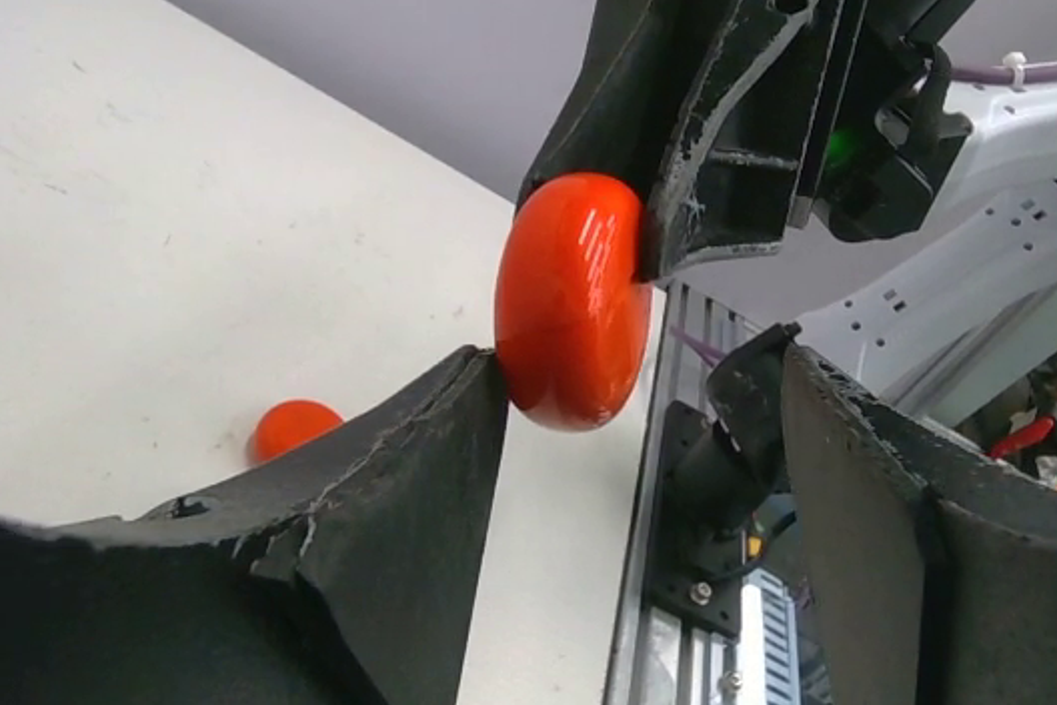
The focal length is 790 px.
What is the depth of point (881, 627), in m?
0.083
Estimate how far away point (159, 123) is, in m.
0.575
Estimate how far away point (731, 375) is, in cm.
50.6
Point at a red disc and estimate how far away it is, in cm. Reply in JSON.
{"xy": [573, 311], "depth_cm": 13.2}
